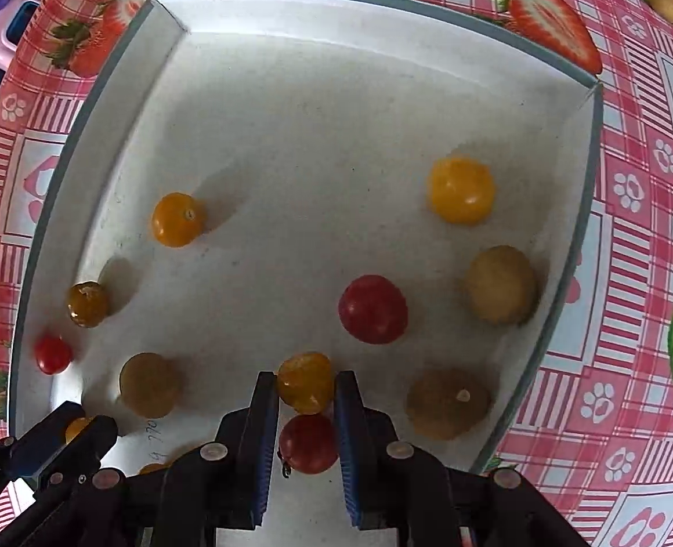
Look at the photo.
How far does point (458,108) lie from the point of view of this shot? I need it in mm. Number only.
131
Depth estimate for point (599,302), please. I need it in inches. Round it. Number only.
5
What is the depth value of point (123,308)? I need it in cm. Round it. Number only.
15
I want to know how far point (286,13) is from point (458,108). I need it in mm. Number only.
86
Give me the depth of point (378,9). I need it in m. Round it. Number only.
0.11
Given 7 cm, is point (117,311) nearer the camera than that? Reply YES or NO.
NO.
